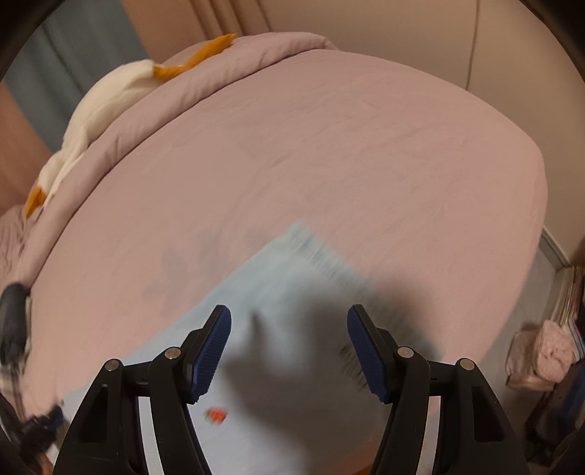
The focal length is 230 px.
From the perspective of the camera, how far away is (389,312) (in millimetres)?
154

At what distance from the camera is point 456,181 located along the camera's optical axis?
7.40 inches

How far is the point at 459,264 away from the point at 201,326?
228 mm

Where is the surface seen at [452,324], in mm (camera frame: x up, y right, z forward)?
(-55, 125, 137)

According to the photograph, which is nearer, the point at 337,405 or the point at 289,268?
the point at 337,405

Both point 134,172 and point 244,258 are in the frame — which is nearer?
point 244,258

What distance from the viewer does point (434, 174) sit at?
197 mm

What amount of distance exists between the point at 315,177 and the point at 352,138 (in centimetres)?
8.0

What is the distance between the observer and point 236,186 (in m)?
0.246

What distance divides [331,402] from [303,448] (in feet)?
0.144

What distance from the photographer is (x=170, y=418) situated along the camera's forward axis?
0.044m

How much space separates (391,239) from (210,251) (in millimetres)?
167

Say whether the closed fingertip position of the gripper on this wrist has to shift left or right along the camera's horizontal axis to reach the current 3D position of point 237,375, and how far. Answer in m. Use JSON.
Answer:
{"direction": "left", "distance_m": 0.043}

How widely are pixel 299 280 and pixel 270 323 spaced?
42 mm

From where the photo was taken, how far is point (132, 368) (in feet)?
0.220

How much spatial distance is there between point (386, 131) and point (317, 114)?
10.3cm

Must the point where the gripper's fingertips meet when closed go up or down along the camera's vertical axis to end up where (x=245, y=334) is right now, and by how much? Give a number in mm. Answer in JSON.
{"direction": "down", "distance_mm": 27}

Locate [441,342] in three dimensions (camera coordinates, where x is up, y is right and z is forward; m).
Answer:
(-0.067, 0.113, 0.134)

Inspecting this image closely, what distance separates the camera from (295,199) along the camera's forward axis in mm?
218

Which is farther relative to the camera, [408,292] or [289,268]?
[289,268]

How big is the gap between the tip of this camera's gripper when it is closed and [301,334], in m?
0.041

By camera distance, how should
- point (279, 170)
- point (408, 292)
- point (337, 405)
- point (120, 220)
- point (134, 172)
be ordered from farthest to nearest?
point (134, 172), point (120, 220), point (279, 170), point (408, 292), point (337, 405)

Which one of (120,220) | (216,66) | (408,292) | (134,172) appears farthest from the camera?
(216,66)

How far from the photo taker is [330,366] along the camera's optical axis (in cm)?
14.7

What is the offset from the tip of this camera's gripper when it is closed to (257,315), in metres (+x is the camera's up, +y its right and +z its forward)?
(-0.013, -0.028, 0.045)

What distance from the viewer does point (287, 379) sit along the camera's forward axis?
0.485 ft

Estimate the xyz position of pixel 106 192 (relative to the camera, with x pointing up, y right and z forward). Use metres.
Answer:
(0.133, -0.401, 0.358)
